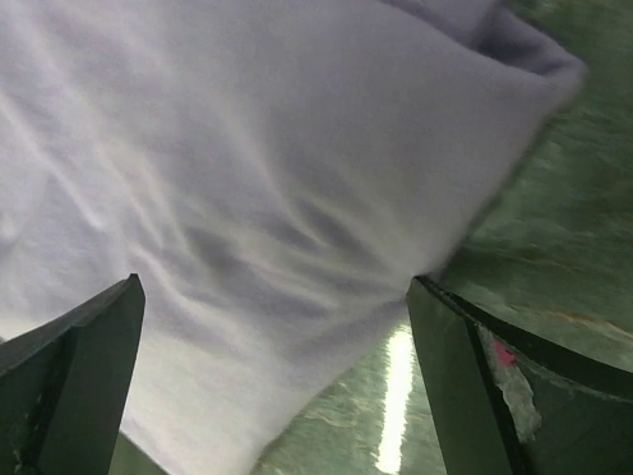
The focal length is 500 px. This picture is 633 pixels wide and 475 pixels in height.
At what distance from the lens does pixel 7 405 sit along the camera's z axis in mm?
73

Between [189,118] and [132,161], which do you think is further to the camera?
[132,161]

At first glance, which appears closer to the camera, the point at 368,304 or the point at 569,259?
the point at 569,259

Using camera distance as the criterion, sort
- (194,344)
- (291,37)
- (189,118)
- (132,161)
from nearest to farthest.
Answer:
1. (291,37)
2. (189,118)
3. (132,161)
4. (194,344)

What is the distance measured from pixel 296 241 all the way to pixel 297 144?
0.104 feet

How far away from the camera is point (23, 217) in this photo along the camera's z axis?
215 mm

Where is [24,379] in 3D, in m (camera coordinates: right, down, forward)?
(-0.048, 0.023, 0.079)

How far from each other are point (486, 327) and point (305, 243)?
0.201 feet

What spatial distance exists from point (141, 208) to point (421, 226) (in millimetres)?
100

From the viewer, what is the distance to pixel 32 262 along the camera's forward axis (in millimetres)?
212

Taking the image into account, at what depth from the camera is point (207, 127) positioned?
14.5 cm

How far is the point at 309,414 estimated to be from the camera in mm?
213

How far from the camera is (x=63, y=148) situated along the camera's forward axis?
0.593 ft

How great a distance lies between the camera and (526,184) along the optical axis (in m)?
0.128

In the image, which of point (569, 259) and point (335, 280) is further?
point (335, 280)

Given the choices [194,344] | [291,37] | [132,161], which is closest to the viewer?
[291,37]

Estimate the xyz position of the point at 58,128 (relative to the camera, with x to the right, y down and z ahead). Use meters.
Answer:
(-0.095, -0.040, 0.176)

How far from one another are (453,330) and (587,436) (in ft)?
0.160

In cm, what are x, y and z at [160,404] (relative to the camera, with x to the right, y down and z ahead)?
(-6.9, 7.3, 21.6)

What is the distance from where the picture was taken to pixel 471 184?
12.1 cm

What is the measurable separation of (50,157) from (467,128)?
6.13 inches

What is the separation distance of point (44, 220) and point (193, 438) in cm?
11.5

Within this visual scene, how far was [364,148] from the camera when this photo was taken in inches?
4.96
